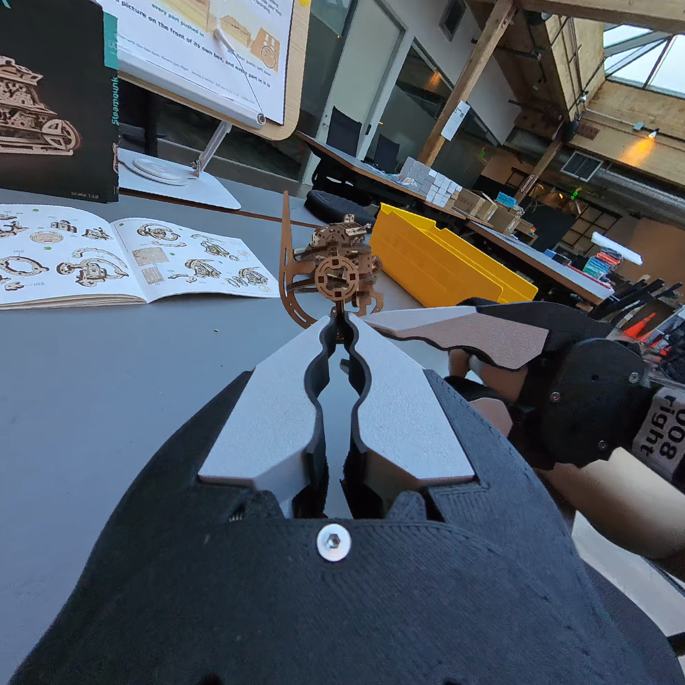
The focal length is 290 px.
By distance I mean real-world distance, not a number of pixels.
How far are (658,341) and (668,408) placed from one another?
700.3cm

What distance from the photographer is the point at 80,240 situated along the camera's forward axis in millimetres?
254

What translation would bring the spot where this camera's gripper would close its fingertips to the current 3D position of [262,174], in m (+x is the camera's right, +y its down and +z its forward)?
(-1.132, -2.355, 3.913)

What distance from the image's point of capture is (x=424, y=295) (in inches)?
20.24

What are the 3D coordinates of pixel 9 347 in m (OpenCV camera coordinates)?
(-0.201, 0.003, 0.173)

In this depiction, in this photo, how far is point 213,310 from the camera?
10.80 inches

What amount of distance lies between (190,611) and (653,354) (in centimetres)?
669.3

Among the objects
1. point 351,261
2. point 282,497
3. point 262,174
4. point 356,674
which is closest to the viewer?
point 356,674

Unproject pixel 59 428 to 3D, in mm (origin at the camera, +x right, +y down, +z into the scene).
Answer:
(-151, 46, 153)

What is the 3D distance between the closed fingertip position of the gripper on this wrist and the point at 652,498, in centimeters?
30.9

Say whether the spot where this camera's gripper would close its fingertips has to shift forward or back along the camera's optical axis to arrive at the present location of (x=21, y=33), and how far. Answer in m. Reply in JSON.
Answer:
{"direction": "forward", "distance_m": 0.074}

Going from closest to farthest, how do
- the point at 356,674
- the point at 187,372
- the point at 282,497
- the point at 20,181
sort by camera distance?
1. the point at 356,674
2. the point at 282,497
3. the point at 187,372
4. the point at 20,181

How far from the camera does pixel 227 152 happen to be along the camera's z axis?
413.2 cm

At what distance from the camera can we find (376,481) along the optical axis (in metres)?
0.071

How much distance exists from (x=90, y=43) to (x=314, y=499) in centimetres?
41.8

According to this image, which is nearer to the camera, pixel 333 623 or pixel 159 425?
pixel 333 623

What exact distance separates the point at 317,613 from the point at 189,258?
0.334 meters

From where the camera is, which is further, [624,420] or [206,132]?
[206,132]

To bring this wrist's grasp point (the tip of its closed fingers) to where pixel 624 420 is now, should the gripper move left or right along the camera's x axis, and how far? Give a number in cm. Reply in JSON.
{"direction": "right", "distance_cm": 15.5}

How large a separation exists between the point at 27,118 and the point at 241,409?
0.380m

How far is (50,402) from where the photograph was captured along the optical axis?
0.160m

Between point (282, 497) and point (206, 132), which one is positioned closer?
point (282, 497)

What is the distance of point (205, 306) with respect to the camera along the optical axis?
0.900 feet

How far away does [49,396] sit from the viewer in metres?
0.162

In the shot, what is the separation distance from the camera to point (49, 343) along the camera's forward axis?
0.608 ft

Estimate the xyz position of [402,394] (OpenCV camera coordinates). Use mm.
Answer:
(18, 16, 86)

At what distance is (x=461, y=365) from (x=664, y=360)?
20.236ft
